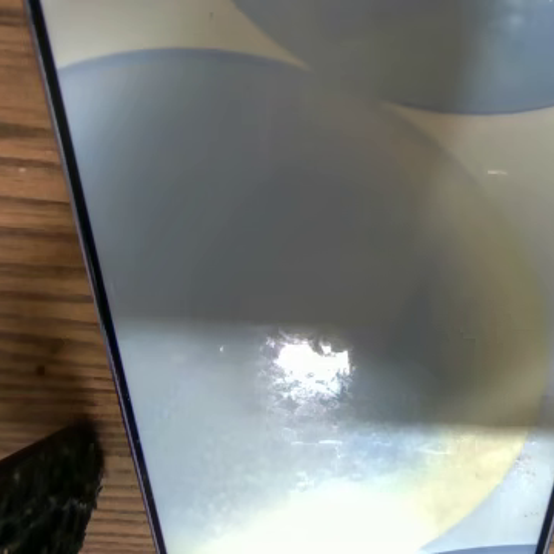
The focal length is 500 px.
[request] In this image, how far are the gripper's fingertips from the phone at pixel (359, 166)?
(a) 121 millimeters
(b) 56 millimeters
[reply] b
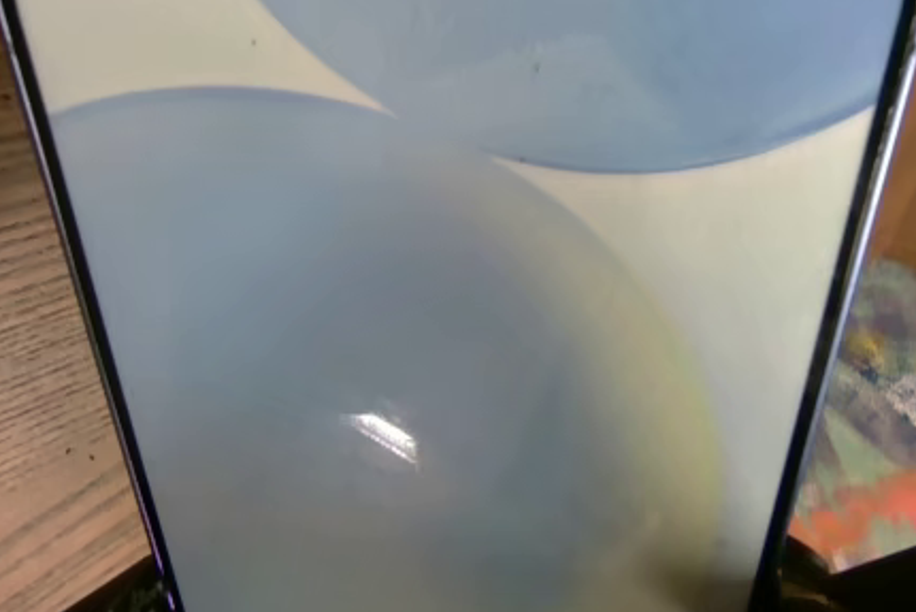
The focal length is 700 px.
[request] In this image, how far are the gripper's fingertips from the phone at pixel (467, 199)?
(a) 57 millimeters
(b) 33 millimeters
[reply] a
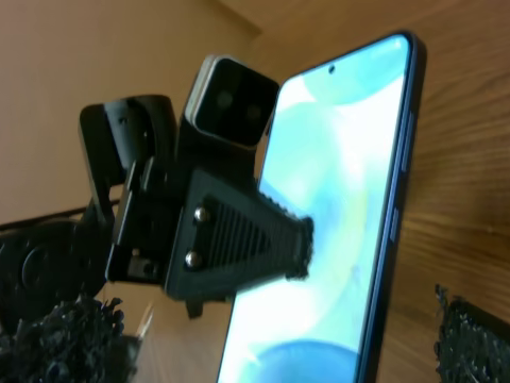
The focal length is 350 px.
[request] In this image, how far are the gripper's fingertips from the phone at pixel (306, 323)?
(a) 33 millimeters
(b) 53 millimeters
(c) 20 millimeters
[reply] c
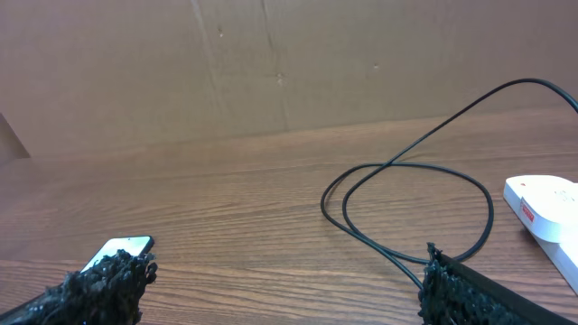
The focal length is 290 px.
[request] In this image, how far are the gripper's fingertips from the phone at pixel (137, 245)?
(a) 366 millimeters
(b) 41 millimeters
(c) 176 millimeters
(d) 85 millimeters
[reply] a
